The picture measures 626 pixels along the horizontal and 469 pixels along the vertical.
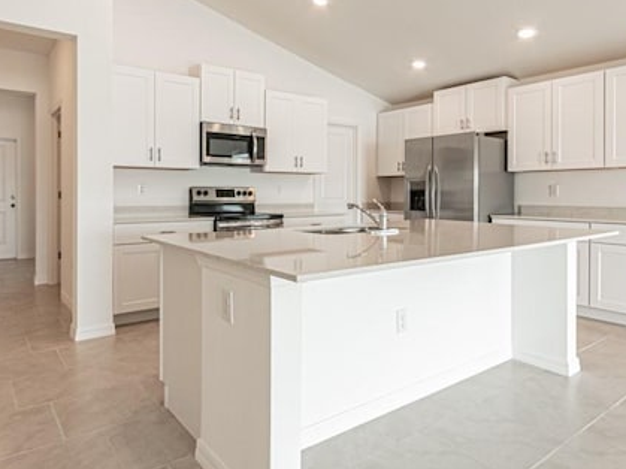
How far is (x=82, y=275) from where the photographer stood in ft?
11.0

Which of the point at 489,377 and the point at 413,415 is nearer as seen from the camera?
the point at 413,415

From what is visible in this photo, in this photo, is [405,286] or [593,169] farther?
[593,169]

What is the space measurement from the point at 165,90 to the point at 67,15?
98 cm

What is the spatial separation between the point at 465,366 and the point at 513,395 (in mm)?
293

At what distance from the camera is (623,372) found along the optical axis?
9.07ft

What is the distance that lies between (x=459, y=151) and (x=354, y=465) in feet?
11.2

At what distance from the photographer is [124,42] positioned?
13.9ft

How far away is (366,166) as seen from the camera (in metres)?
6.05

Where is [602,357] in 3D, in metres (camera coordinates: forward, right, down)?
(3.02, 1.89, 0.80)

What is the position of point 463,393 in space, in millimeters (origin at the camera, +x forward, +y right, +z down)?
(2485, 811, 855)

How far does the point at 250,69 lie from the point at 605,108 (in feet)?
11.4

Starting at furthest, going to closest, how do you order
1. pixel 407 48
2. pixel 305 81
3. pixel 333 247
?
pixel 305 81, pixel 407 48, pixel 333 247

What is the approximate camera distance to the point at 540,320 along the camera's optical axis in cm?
283

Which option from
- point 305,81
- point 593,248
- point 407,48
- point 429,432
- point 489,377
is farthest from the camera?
point 305,81

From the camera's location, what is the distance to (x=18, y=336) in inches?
132

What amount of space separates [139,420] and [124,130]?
2.55 metres

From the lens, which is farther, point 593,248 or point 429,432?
point 593,248

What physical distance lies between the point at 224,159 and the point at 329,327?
2752 millimetres

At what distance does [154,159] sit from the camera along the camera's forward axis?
13.1 ft

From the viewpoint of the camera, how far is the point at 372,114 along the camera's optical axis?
599 centimetres

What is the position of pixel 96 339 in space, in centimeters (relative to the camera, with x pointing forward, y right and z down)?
(333, -159, 77)

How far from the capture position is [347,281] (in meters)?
2.05
